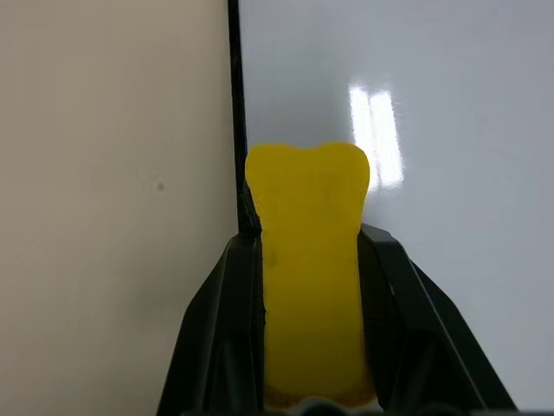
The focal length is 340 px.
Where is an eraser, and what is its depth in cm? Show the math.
Pixel: (310, 261)
Opposite edges: (307, 147), (312, 396)
Size in the image = √((312 - 307)² + (396 - 147)²) = 249 px
True size ≈ 5.8 cm
Distance from the camera = focal length × true size / size in the image = 340 × 5.8 / 249 = 7.9 cm
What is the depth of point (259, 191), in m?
0.086
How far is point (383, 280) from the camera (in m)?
0.069
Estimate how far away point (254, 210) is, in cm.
8.7
